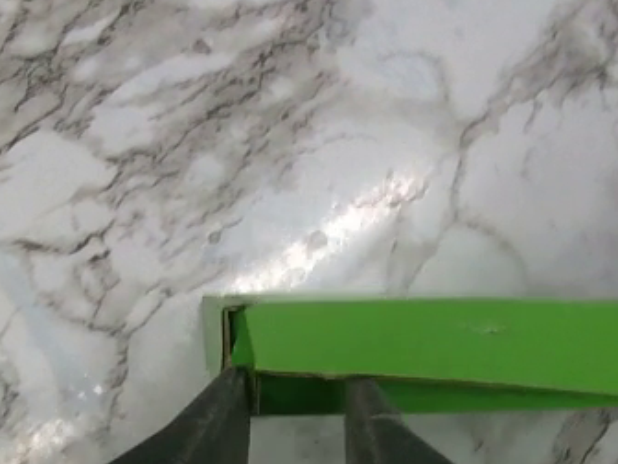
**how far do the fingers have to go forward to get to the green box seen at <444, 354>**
Around 8 millimeters to go.

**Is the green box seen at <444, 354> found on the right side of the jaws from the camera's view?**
Yes.

